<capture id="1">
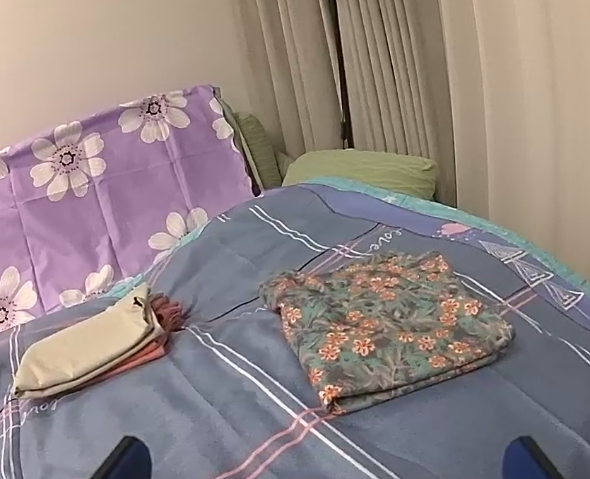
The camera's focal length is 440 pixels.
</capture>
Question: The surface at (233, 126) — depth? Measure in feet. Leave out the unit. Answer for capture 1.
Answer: 5.0

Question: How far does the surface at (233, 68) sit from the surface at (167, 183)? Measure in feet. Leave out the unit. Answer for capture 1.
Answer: 2.3

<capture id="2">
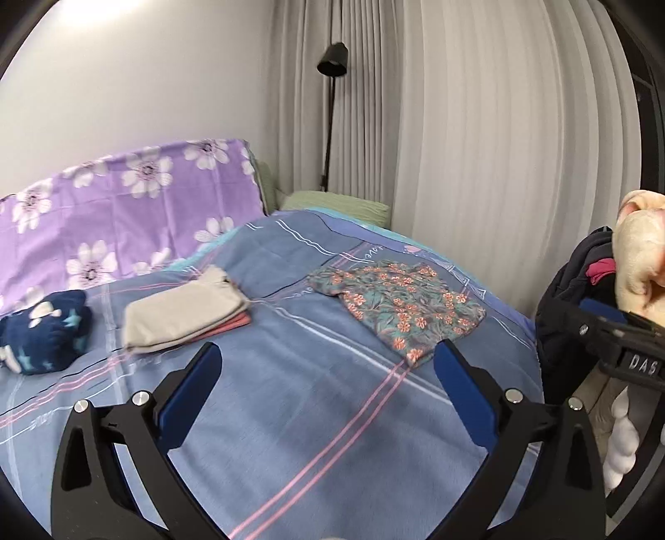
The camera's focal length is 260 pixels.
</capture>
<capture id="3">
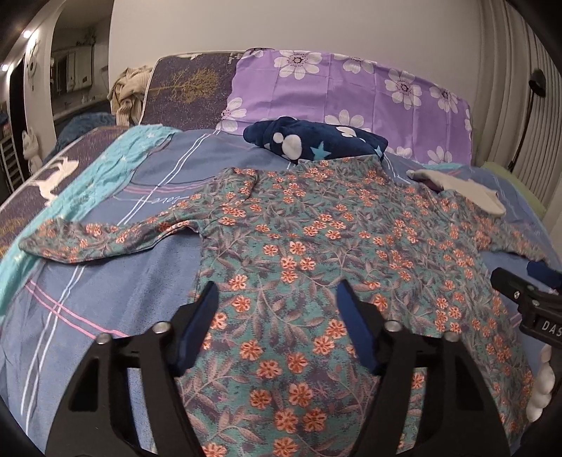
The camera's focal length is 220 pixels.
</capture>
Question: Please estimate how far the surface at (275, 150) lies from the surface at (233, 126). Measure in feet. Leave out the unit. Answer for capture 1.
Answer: 0.9

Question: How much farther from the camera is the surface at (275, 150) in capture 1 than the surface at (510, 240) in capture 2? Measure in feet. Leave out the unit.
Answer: 3.0

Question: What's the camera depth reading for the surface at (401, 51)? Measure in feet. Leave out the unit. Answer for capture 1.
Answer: 3.9

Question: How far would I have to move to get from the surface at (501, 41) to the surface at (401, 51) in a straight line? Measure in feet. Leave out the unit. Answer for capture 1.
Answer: 1.0

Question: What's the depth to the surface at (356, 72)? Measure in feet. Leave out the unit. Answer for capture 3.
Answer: 2.9

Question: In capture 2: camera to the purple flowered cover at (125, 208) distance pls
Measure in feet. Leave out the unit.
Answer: 2.6

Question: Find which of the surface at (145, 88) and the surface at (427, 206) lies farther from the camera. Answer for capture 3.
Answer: surface at (145, 88)

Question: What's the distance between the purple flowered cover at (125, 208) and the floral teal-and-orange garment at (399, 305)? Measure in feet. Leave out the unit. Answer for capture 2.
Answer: 3.6

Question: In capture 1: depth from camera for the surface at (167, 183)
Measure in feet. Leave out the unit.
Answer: 4.4

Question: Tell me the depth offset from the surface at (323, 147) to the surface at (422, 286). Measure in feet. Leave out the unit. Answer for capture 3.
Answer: -0.9

